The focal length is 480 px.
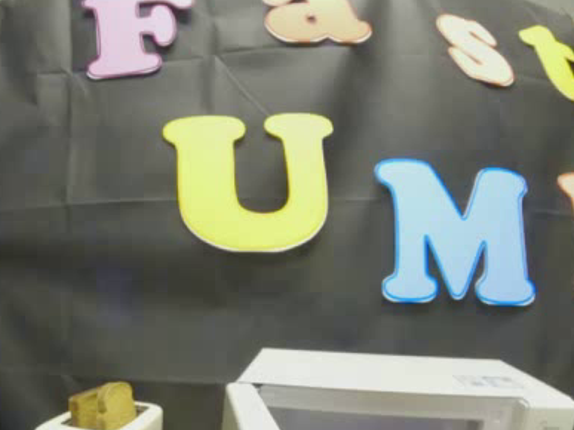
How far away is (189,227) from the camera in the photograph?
95.6cm

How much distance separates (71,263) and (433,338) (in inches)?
31.37

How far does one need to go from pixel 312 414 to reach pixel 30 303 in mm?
668

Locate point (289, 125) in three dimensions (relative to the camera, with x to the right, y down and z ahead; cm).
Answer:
(2.1, -21.9, 103.8)

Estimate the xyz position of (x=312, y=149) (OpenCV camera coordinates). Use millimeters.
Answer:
(64, -159, 1028)

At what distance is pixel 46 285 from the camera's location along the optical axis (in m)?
0.875

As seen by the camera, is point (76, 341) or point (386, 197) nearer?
point (76, 341)

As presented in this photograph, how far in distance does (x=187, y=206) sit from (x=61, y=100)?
1.411 feet

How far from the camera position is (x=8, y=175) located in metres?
0.925

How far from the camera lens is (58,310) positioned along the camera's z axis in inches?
34.16

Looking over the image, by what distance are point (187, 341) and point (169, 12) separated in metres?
0.920

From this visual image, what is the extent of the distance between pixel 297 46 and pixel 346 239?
523mm

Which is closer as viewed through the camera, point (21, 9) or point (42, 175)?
point (42, 175)

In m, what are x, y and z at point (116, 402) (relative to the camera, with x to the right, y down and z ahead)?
(-0.230, 0.300, 0.585)

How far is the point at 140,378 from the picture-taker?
866 mm

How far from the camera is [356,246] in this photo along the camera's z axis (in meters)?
0.988

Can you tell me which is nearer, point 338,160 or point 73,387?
point 73,387

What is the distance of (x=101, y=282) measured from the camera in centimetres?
89.9

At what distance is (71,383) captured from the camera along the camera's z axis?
847 millimetres

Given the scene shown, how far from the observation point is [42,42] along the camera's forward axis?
107.5 cm

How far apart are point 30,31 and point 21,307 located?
0.854m
